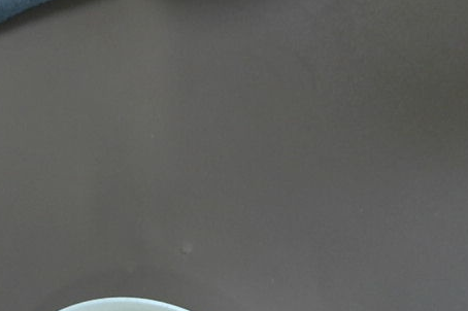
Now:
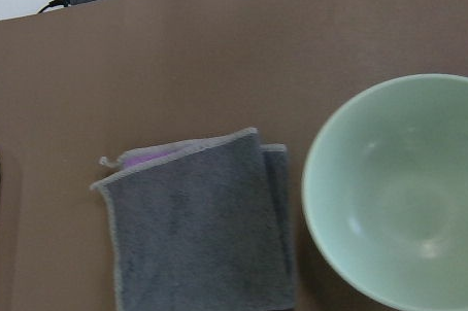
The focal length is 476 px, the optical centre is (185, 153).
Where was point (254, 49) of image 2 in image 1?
out of view
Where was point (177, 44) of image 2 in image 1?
out of view
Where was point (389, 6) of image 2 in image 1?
out of view
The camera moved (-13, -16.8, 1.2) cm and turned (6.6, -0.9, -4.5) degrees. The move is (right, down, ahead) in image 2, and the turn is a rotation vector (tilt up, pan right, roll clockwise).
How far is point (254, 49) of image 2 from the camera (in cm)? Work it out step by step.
Match in image 1: out of view, so can't triangulate
Depth ≈ 37.8 cm
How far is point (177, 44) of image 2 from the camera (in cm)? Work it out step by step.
Match in image 1: out of view, so can't triangulate
Depth ≈ 39.9 cm
